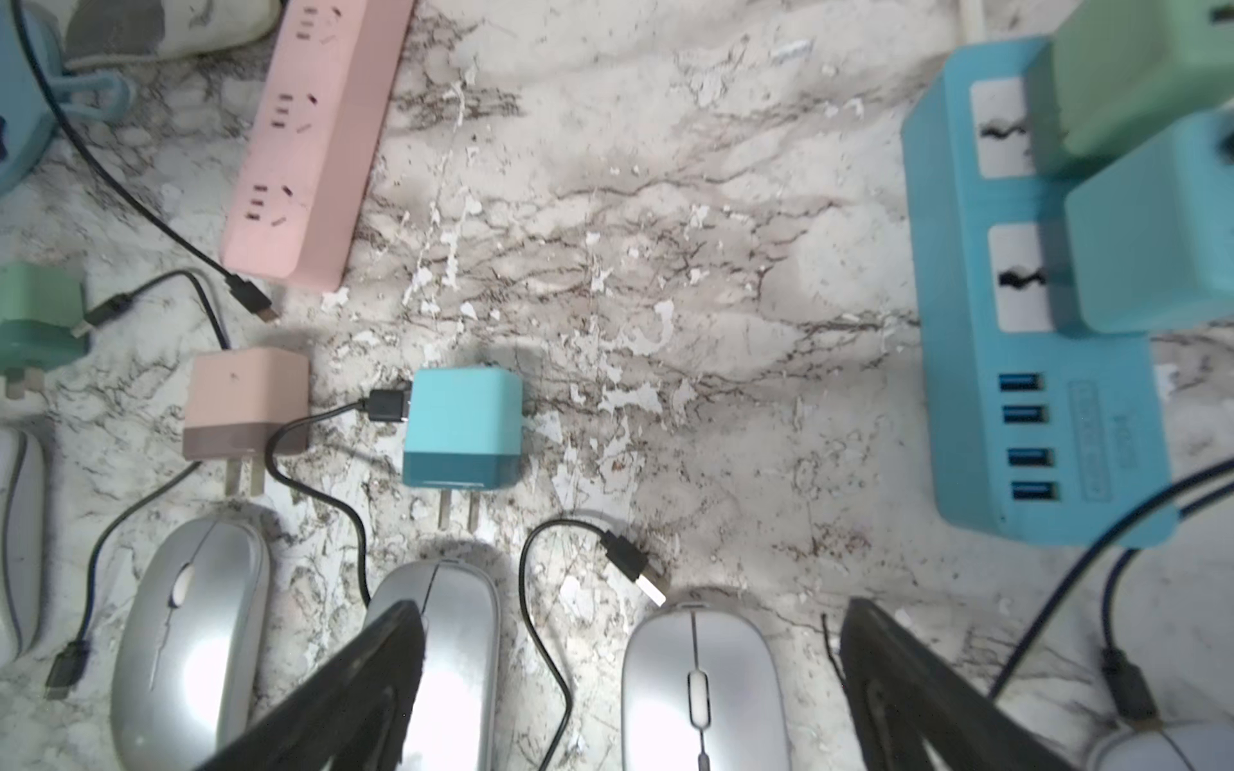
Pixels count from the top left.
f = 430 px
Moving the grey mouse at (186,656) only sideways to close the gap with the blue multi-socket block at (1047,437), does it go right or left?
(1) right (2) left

(1)

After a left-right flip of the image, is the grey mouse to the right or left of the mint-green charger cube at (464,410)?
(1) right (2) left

(1)

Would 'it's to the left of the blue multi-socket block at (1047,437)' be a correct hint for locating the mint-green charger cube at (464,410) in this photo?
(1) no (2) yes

(2)

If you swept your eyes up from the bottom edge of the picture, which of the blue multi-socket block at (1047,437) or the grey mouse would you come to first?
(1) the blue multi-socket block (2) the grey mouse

(2)

